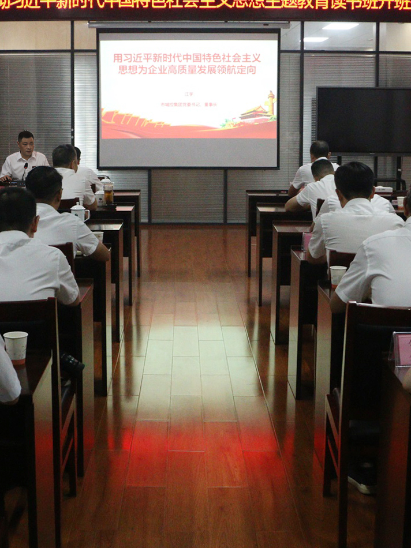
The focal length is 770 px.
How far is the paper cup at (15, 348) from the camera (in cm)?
210.4
